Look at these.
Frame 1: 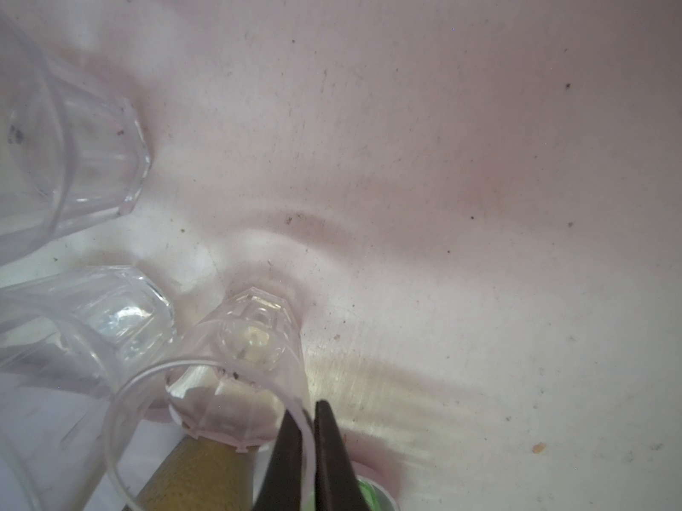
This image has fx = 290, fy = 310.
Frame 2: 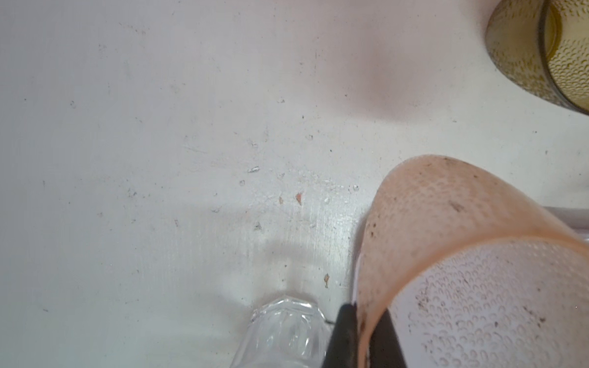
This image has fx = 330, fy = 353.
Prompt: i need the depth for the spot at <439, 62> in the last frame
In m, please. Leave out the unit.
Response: 0.187

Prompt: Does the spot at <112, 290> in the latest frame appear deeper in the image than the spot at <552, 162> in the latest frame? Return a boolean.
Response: True

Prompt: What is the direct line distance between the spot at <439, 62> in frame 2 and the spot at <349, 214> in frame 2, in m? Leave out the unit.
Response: 0.113

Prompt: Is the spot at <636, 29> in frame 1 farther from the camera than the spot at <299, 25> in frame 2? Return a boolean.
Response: False

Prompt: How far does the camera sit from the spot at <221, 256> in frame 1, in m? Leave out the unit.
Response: 0.137

